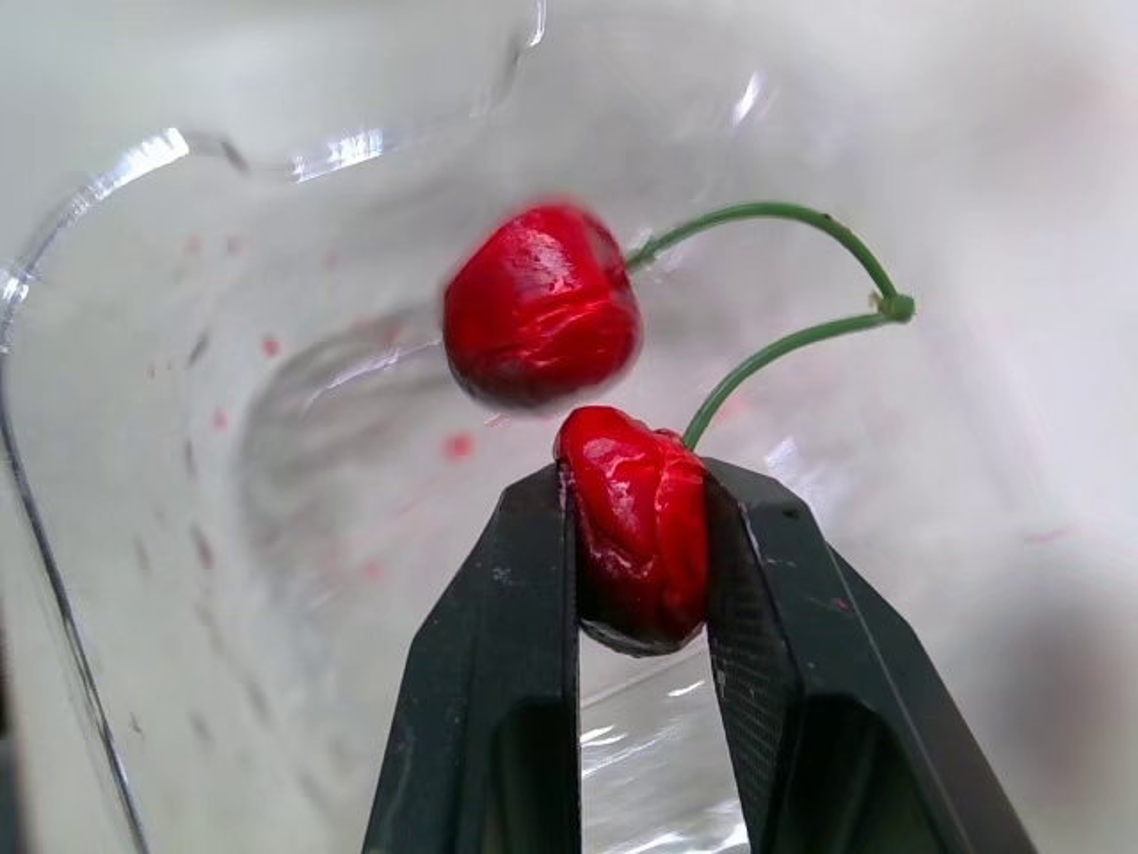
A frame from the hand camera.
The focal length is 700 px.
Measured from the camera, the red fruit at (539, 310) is 9.6 cm away.
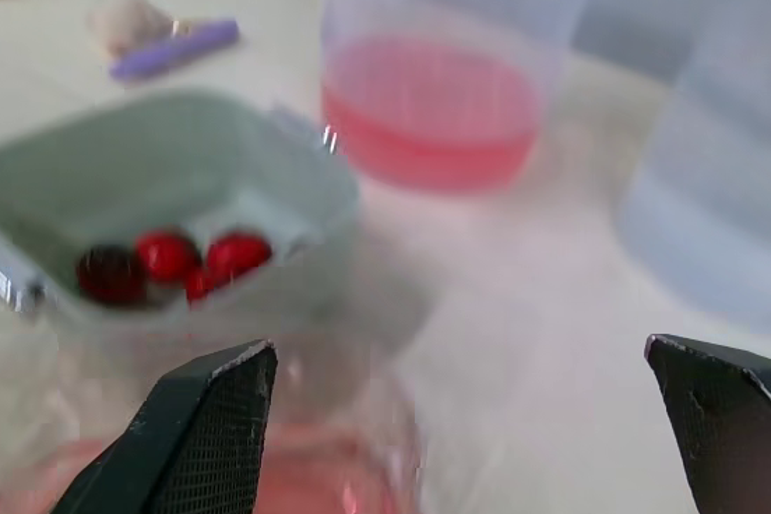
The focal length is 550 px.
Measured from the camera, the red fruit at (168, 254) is 28.3 cm away.
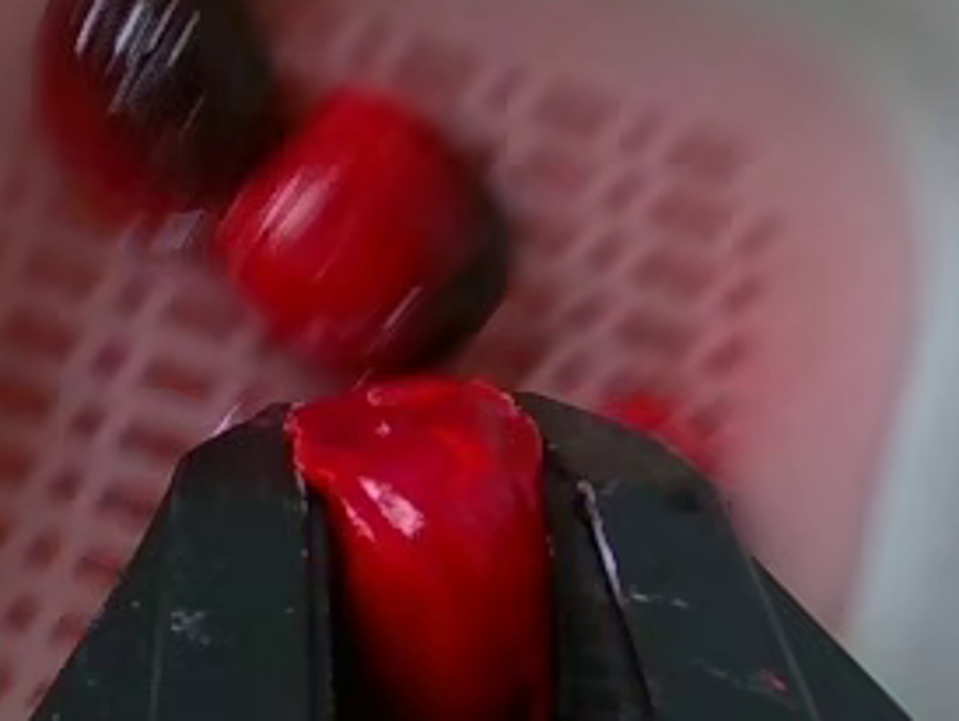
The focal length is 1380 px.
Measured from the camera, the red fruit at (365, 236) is 14.8 cm away.
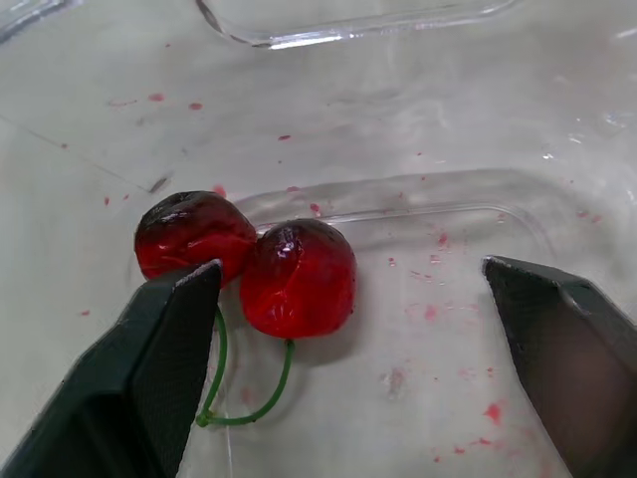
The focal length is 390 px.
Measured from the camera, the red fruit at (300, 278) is 9.6 cm away.
